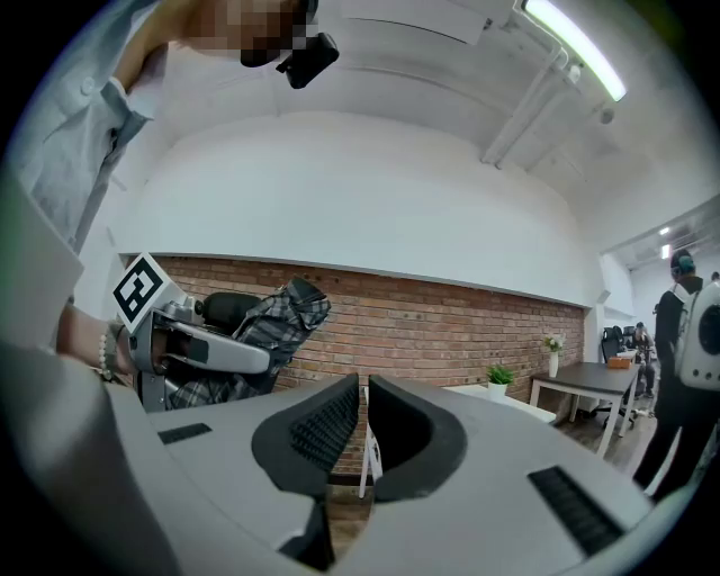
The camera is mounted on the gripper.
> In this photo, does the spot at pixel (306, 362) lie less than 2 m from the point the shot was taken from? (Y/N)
Y
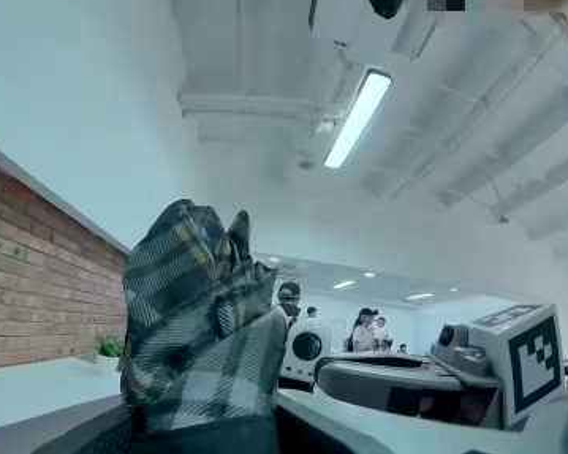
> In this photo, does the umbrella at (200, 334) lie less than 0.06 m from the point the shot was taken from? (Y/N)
N
